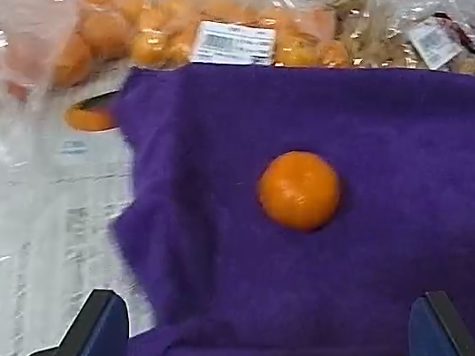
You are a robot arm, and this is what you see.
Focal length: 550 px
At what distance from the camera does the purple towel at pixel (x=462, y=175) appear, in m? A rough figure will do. About 0.35 m.
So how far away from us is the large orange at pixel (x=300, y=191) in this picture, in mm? It's roughly 283 mm from the lens.
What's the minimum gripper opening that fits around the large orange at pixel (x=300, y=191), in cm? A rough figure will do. Something like 4 cm.
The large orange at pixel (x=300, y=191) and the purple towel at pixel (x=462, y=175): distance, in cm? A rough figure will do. Around 13 cm, point to point.
